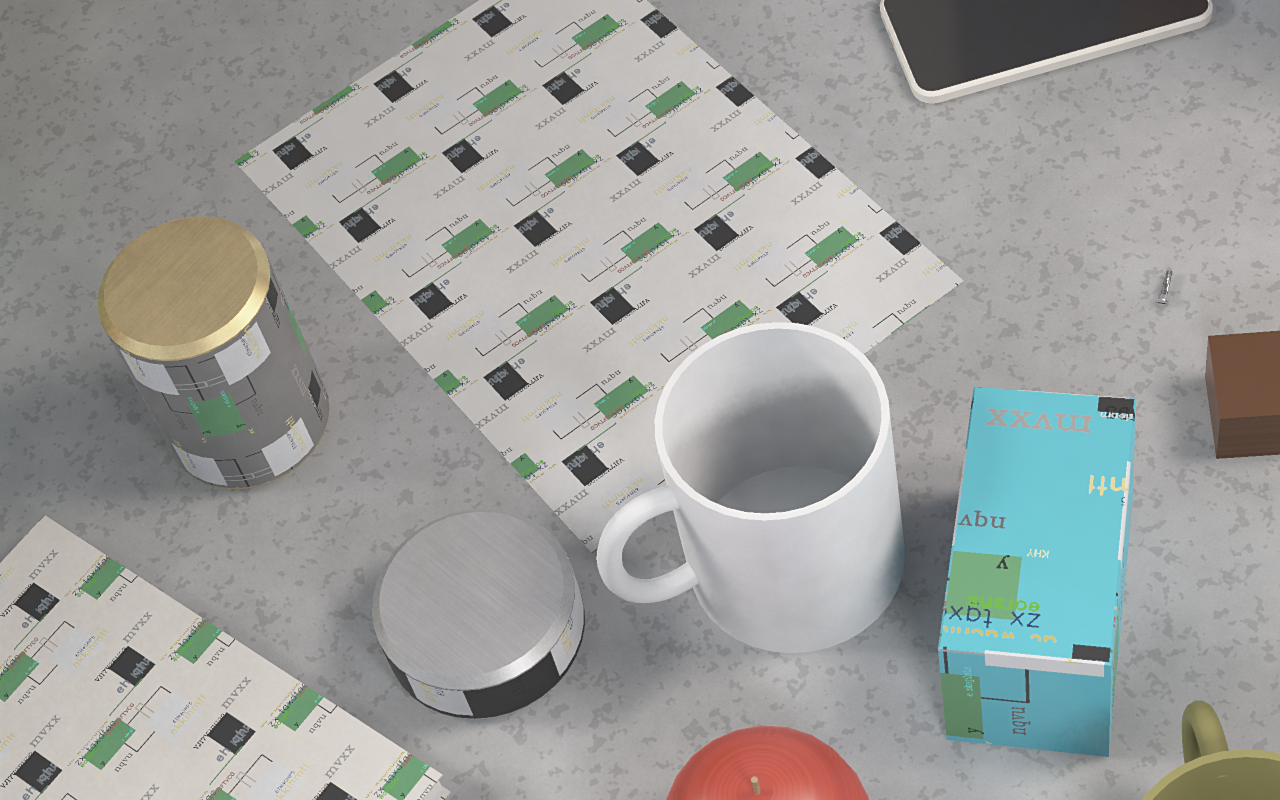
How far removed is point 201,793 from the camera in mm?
1013

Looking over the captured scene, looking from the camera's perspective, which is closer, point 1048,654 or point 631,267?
point 1048,654

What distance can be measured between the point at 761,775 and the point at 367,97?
46.1 cm

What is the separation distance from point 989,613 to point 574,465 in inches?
9.08

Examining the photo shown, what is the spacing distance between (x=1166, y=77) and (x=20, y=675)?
58.4cm

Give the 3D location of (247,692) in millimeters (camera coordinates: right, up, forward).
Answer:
(-163, -121, 1036)

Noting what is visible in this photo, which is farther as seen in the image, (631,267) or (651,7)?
(651,7)

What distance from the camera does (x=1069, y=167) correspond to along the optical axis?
1147 millimetres

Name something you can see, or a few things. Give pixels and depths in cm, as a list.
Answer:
- can (215, 351): 102.7 cm

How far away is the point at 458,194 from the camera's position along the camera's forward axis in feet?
3.903

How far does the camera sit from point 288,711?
1.028m

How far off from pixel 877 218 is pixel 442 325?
0.206 metres

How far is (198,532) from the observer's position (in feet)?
3.623

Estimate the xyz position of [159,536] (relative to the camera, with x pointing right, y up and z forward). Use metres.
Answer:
(-0.213, -0.060, 1.106)

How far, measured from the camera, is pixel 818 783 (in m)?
0.920

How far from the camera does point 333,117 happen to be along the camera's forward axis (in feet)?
4.030

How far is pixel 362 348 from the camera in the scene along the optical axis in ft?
3.765

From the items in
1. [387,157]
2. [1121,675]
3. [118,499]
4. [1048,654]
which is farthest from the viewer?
[387,157]
